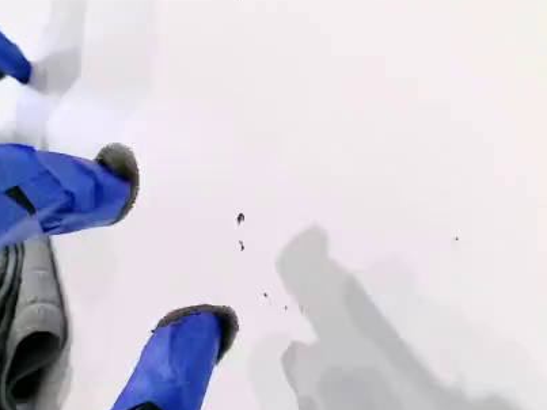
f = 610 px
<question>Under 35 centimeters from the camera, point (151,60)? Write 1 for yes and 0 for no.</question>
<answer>1</answer>
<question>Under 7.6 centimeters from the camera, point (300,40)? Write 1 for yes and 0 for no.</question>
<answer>0</answer>
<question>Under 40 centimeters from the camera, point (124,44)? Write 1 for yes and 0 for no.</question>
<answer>1</answer>
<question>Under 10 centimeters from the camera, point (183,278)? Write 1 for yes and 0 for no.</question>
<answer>0</answer>
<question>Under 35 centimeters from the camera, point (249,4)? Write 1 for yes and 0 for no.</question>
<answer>1</answer>
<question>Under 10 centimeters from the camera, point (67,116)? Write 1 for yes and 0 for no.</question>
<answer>0</answer>
